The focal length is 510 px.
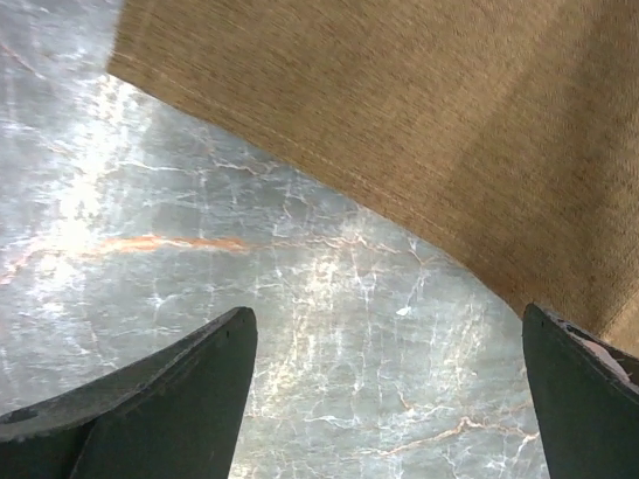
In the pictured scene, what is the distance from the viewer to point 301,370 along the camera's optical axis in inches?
9.37

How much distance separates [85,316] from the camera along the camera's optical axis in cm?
21.3

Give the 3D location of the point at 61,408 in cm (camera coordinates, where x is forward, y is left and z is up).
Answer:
(8.5, 4.0, -2.7)

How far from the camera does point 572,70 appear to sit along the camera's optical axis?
0.179m

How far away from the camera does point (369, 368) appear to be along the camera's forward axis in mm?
244

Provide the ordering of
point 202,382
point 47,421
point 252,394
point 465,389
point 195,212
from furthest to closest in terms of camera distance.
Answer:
point 465,389 → point 252,394 → point 195,212 → point 202,382 → point 47,421

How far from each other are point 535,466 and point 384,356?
0.134m

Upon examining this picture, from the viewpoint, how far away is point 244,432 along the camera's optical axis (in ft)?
0.792

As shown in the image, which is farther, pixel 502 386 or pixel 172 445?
pixel 502 386

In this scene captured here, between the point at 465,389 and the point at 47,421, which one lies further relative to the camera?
the point at 465,389

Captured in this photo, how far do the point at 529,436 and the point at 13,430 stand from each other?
10.98 inches

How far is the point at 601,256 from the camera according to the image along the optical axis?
18.0 cm

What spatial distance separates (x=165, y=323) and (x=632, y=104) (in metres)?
0.201

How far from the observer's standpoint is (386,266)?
231 millimetres

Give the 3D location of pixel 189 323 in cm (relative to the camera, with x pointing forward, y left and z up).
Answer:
(22.2, 5.4, -3.5)

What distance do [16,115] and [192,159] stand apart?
57mm

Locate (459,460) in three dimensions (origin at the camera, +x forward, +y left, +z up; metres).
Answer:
(0.273, -0.079, -0.125)

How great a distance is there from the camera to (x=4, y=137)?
191 millimetres

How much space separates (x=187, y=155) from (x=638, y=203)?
171 millimetres

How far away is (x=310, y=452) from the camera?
25.1 cm

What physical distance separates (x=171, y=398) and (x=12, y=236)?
0.137 metres

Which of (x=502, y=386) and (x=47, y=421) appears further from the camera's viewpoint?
(x=502, y=386)

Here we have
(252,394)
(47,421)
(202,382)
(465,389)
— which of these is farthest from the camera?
(465,389)
